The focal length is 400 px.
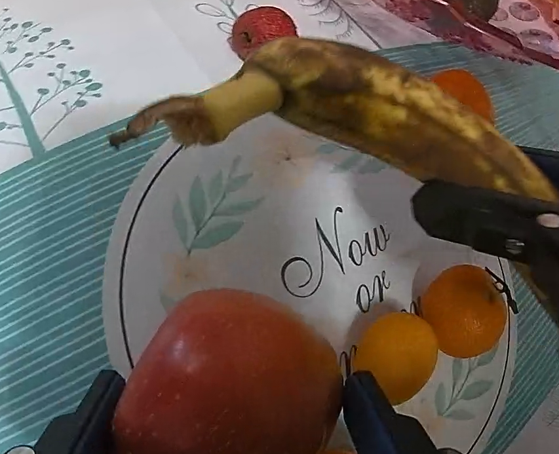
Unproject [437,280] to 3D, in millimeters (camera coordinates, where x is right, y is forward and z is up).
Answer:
(68, 163, -21)

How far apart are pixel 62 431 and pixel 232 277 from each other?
0.298 ft

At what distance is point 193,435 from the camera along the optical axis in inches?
2.91

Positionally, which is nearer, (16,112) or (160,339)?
(160,339)

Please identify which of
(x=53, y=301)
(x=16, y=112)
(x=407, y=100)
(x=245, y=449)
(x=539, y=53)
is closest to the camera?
(x=245, y=449)

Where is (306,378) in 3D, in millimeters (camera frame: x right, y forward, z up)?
(7, 92, -36)

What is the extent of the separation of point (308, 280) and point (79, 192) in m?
0.10

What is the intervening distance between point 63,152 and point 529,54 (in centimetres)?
24.4

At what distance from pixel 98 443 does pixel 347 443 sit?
10.1 centimetres

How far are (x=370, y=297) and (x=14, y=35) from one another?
228 millimetres

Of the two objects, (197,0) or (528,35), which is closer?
(197,0)

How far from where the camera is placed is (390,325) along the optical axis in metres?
0.14

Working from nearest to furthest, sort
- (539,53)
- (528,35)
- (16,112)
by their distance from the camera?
1. (16,112)
2. (539,53)
3. (528,35)

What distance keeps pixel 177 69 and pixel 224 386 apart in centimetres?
15.9

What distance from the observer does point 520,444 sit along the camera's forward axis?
0.17 meters

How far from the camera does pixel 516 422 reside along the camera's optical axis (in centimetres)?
16.9

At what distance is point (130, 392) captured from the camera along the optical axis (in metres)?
0.08

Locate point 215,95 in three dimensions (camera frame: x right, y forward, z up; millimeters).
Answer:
(-13, 80, 27)

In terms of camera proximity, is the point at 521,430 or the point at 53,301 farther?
the point at 521,430

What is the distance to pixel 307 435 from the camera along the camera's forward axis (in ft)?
0.28

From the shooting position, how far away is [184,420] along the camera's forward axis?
0.07 metres

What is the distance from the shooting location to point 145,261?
14.5cm

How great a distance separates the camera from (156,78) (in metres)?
0.18
